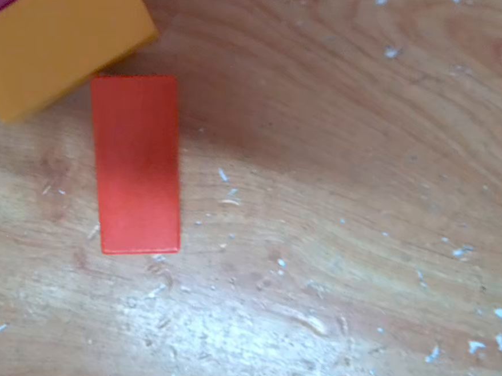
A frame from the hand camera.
(1) Turn the image a quarter turn anticlockwise: which of the orange block @ (x=55, y=31) or the red block @ (x=136, y=164) is then nearer the right-hand edge?
Solution: the red block
(2) Was the camera aimed too far right to have the red block @ (x=136, y=164) centred?
Solution: yes
(3) Viewing this photo on a small screen that starts at the top and scrolls down, which of the orange block @ (x=55, y=31) or the red block @ (x=136, y=164) comes into view first?
Solution: the orange block
(4) Reading the image from its left edge, does the red block @ (x=136, y=164) come later than the orange block @ (x=55, y=31)?
Solution: yes
(5) Could the gripper sweep through the whole right half of the photo and hit the orange block @ (x=55, y=31)?
Solution: no
